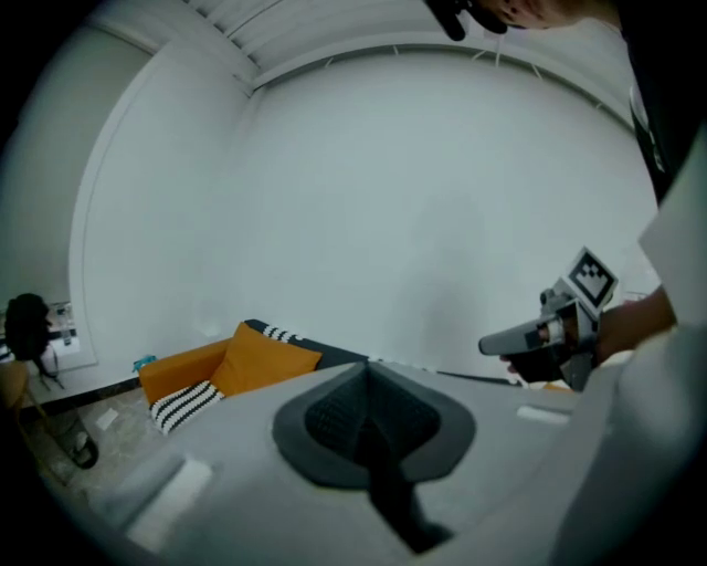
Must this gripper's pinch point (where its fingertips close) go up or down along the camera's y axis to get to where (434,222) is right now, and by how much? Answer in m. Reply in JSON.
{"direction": "up", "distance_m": 0.311}

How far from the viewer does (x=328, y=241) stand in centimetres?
78.5

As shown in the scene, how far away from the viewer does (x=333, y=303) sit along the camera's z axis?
0.78 metres

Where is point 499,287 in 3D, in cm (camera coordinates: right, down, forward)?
(59.4, 2.2, 58.1)

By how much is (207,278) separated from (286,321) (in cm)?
84.8

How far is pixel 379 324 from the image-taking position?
72.5 cm

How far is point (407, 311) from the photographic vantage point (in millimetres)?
692

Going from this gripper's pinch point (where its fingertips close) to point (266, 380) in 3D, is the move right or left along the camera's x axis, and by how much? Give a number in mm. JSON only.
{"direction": "left", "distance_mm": 408}

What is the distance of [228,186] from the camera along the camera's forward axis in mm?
987

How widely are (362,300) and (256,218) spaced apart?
827mm

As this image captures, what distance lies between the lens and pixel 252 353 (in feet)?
2.27

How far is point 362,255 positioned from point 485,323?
61.4cm

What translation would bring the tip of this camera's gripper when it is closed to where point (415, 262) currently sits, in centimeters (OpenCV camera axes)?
(23.2, -13.9, 57.1)

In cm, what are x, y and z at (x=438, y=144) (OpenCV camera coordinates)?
(38.6, -68.1, 63.1)

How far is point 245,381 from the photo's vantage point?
0.59 meters

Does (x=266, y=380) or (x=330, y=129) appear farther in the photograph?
(x=330, y=129)

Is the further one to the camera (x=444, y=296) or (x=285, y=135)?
(x=285, y=135)

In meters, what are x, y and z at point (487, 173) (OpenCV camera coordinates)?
(0.597, -0.512, 0.575)

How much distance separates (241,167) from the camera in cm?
95.9

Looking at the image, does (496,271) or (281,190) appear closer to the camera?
(496,271)

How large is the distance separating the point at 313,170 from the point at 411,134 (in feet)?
1.84

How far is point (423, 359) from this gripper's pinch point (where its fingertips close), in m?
0.69

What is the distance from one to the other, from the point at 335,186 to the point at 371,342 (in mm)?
788

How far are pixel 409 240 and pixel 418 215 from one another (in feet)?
0.40

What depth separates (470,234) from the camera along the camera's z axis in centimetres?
61.5
